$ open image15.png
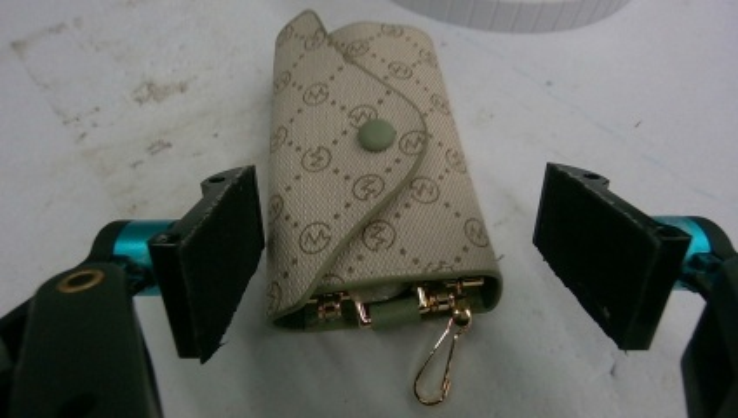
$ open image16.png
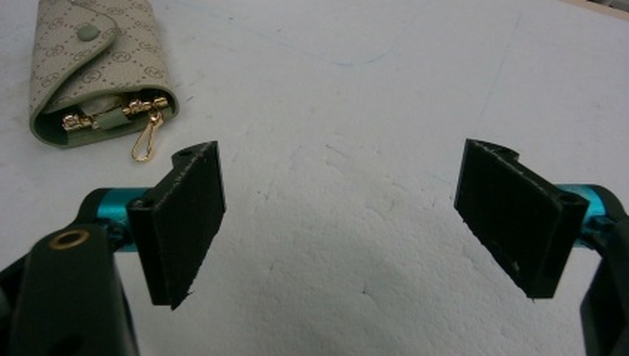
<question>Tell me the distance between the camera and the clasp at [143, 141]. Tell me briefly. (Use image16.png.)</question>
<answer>Roughly 160 millimeters from the viewpoint.</answer>
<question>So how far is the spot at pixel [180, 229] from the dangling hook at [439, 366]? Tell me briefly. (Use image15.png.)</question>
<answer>74 millimeters or so.</answer>
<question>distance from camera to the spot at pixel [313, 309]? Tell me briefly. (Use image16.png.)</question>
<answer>Close to 123 millimeters.</answer>
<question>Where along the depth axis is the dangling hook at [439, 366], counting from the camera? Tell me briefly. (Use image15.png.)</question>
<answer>Close to 102 millimeters.</answer>
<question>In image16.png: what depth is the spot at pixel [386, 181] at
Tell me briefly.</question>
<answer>That's 160 millimeters.</answer>
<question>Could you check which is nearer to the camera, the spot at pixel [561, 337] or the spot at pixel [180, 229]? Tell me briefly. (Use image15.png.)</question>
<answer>The spot at pixel [180, 229] sits closer.</answer>
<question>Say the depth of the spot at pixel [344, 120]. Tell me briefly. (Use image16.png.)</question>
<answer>I'd estimate 182 millimeters.</answer>
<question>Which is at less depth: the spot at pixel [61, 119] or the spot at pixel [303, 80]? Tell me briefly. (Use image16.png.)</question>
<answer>It's the spot at pixel [61, 119].</answer>
